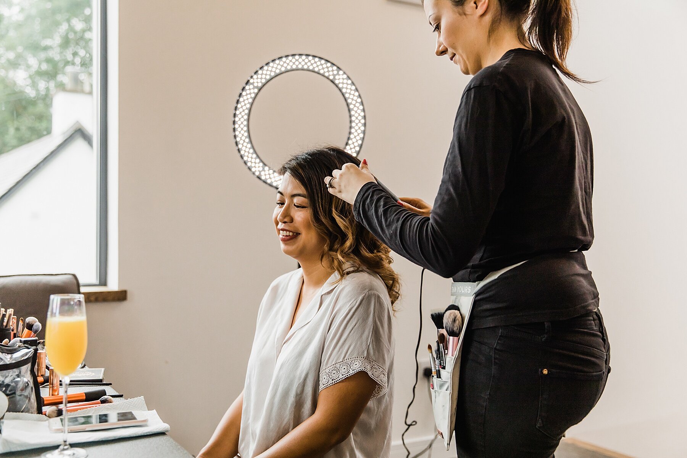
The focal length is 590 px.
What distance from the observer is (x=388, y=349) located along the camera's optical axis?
1.30 meters

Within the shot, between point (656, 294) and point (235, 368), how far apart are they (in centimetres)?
246

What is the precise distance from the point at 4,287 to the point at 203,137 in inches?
35.9

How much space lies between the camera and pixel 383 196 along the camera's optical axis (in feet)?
3.54

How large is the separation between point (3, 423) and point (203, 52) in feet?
5.80

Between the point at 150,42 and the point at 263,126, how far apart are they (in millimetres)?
543

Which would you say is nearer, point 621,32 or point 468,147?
point 468,147

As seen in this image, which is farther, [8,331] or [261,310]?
[261,310]

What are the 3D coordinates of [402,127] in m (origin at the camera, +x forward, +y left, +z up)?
(2.80, -0.28, 0.48)

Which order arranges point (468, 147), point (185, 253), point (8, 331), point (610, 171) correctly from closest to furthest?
point (468, 147) → point (8, 331) → point (185, 253) → point (610, 171)

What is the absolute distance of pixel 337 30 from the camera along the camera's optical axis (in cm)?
264

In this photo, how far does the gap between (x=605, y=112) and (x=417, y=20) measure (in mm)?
1236

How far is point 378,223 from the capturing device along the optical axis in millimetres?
1054

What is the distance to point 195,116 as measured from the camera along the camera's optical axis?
236cm

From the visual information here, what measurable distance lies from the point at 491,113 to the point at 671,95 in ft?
10.4

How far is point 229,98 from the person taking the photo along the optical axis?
2.43m

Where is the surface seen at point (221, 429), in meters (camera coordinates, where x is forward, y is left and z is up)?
(1.46, 0.30, -0.50)

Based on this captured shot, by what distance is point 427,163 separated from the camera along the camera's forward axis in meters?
2.87

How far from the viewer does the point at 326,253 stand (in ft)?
4.79

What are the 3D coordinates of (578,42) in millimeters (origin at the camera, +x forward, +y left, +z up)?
(3193, -1266, 1005)

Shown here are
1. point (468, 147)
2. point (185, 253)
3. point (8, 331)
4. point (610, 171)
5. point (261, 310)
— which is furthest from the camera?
point (610, 171)

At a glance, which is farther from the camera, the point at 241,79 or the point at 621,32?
the point at 621,32

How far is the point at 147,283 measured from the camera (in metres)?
2.29
